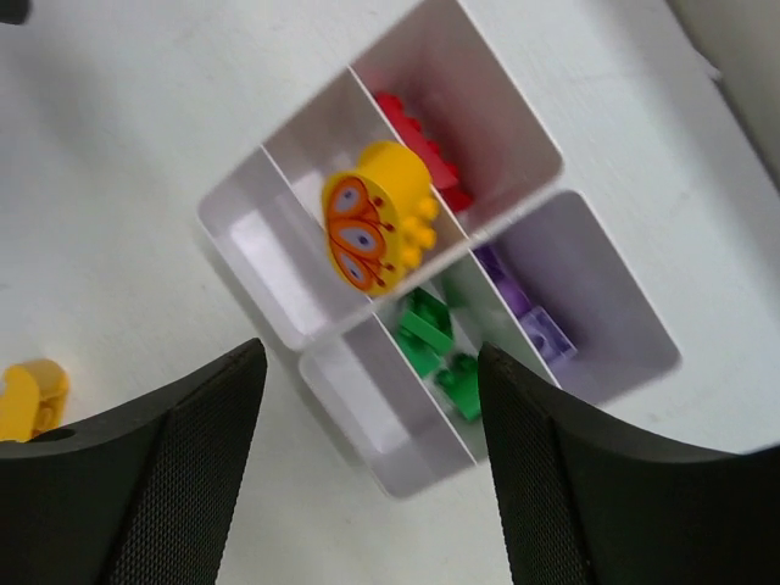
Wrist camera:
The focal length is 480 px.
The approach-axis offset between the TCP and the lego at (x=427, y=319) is 0.087 m.
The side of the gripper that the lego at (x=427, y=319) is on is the right.
